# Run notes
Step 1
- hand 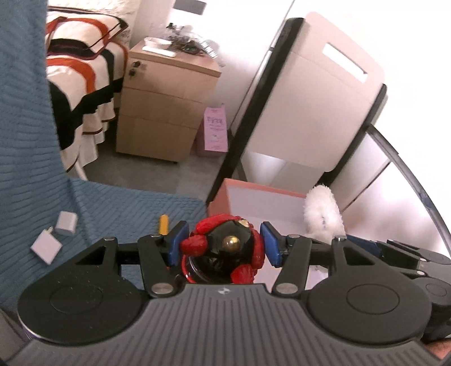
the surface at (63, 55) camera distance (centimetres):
49.9
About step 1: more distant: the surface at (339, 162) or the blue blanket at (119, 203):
surface at (339, 162)
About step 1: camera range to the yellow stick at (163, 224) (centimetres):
43.6
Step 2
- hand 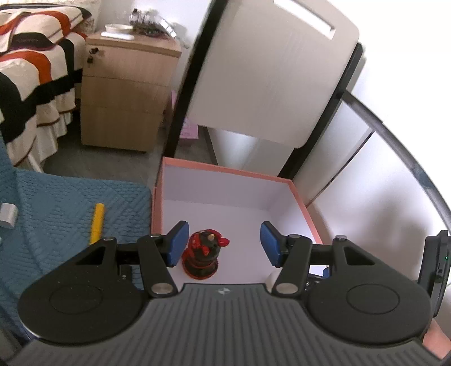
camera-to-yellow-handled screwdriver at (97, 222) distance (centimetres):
33.2
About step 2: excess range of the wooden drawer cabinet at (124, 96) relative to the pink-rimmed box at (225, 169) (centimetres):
36.1
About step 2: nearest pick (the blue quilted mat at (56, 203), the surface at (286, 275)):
surface at (286, 275)
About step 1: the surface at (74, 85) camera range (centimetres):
45.9
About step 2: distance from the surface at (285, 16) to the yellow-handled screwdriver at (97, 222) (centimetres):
50.3
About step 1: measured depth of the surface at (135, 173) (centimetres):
102.9
